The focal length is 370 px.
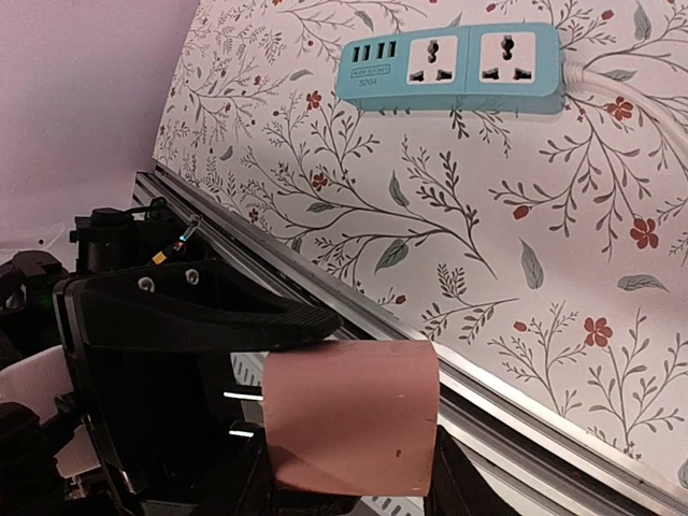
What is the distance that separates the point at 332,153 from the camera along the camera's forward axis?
29.6 centimetres

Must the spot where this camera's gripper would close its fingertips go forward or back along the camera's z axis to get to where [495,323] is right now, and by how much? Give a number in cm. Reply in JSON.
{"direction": "forward", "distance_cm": 12.4}

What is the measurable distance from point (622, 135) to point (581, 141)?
0.089 feet

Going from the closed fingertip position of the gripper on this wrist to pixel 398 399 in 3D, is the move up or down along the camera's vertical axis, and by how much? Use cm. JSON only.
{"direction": "up", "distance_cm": 2.0}

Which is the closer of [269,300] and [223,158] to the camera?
[269,300]

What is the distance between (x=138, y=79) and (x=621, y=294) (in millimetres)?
674

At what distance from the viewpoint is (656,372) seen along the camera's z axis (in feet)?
0.50

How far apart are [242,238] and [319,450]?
32.1cm

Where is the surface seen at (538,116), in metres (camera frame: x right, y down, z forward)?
(0.118, -0.086, 0.194)

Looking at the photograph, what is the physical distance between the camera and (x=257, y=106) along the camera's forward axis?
360mm

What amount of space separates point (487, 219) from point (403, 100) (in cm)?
9.7

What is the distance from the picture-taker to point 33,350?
152 millimetres

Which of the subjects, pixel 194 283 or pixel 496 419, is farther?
pixel 496 419

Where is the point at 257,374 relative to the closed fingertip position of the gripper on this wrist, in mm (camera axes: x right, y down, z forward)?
(-93, 71, 268)

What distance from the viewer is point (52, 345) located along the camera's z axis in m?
0.15

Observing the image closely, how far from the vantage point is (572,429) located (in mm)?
182

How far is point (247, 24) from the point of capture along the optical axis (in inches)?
14.83

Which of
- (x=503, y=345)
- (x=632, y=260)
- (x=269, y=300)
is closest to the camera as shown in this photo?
(x=269, y=300)

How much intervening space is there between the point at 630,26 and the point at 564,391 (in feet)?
0.76

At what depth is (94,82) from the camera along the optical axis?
44.0 centimetres

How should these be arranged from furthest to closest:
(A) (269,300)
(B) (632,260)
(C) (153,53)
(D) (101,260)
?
(C) (153,53)
(D) (101,260)
(B) (632,260)
(A) (269,300)

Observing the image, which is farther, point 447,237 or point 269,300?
point 447,237

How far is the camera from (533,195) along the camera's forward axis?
0.657ft

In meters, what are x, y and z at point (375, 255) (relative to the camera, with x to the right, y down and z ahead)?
(0.022, 0.000, 0.272)

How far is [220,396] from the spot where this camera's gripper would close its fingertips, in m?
0.08

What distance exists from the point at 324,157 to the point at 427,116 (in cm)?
9.8

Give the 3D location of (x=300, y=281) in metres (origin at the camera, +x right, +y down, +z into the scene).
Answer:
(-0.041, 0.023, 0.328)
